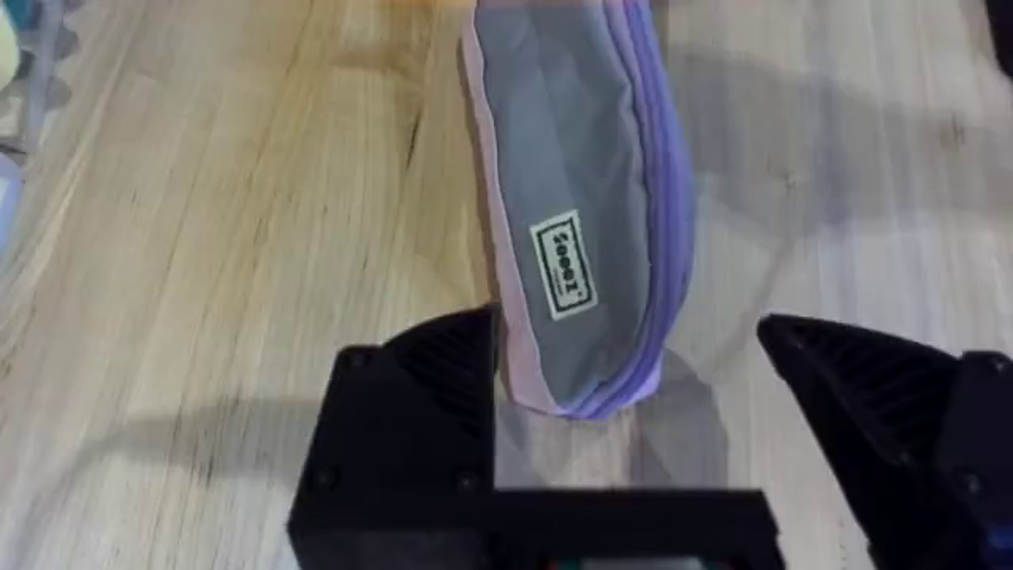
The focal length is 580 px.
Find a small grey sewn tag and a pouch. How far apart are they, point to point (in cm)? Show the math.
Small grey sewn tag: at (564, 268), depth ≈ 22.4 cm
Pouch: at (586, 160), depth ≈ 22.2 cm
Gap across the image ≈ 4.2 cm
Depth gap = 22.4 - 22.2 = 0.2 cm
Distance = sqrt(gap across the image^2 + depth gap^2) = sqrt(4.2^2 + 0.2^2) = 4.2 cm
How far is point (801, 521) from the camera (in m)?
0.272
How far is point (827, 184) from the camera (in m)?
0.337
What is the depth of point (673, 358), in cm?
28.4
